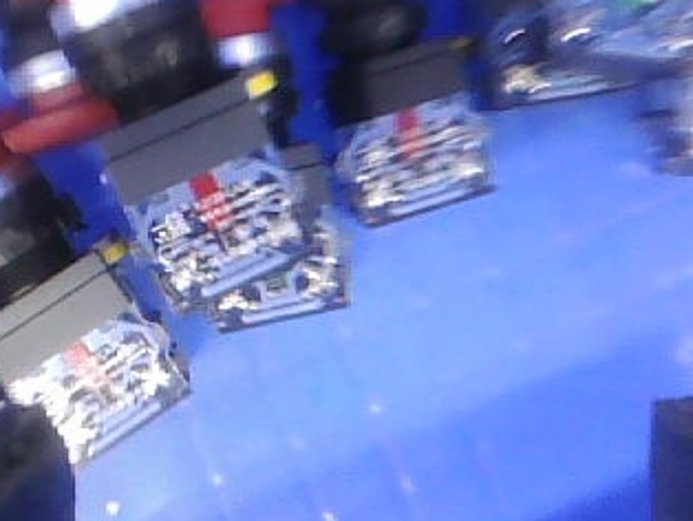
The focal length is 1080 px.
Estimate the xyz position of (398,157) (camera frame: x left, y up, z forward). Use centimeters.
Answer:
(-1.1, 2.3, 23.9)

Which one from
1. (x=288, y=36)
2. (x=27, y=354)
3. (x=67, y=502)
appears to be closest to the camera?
(x=67, y=502)

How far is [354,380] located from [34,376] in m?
0.08

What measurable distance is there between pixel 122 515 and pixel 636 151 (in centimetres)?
15.5

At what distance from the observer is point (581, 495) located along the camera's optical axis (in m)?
0.28

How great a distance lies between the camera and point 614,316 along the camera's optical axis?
0.908 feet

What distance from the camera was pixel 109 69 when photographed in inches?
8.67

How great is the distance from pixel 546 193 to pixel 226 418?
0.10m

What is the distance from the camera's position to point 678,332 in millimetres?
280

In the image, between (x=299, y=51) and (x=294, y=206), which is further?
(x=299, y=51)

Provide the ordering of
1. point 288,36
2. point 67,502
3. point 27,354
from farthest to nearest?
point 288,36
point 27,354
point 67,502

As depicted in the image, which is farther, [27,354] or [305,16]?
[305,16]

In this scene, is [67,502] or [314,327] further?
[314,327]

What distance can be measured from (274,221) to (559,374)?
0.305ft

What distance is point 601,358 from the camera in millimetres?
277

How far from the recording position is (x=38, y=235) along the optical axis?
0.23 meters

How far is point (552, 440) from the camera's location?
0.28 metres

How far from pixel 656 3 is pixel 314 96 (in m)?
0.08

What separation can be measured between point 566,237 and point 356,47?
7.5cm

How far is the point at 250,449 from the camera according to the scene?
10.36 inches

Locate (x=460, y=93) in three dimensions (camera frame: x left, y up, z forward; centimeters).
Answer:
(-2.5, 3.7, 23.9)

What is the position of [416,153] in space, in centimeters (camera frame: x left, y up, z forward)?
(-1.5, 2.4, 23.9)

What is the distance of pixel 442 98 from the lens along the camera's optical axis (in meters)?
0.24
